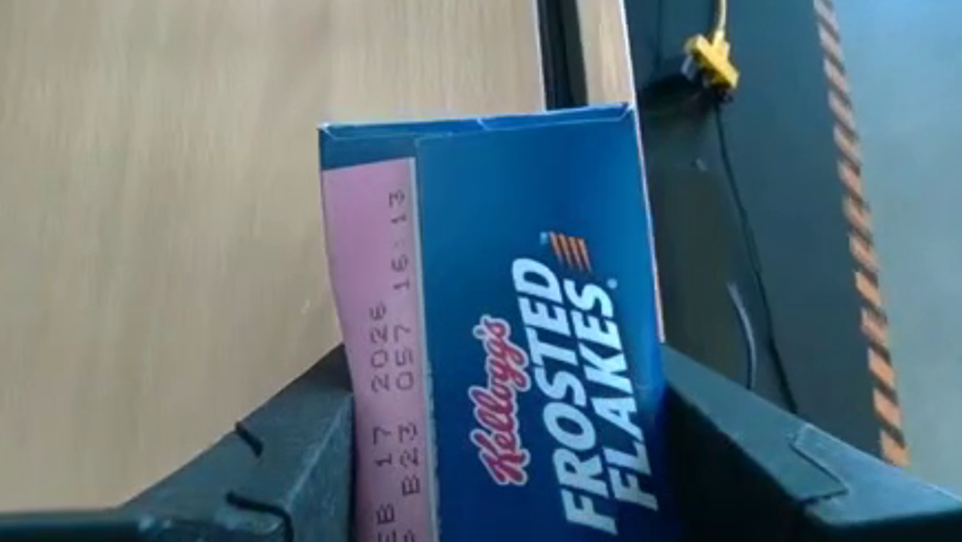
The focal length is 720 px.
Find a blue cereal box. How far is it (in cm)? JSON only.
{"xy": [492, 255], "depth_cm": 9.1}
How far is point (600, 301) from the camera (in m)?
0.089
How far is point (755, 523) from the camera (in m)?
0.068
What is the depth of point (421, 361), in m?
0.088
